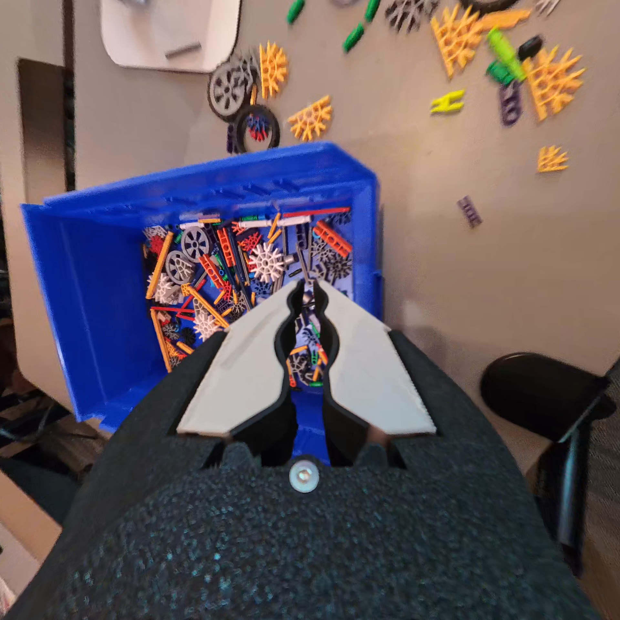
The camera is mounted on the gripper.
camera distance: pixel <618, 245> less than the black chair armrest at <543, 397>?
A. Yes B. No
A
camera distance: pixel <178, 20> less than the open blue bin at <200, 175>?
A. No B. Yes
A
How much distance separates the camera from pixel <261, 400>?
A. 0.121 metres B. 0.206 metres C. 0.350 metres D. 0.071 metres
D
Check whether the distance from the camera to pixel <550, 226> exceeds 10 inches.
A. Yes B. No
B
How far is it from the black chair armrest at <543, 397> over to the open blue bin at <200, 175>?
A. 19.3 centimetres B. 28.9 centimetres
B
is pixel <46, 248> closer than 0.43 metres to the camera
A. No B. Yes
B
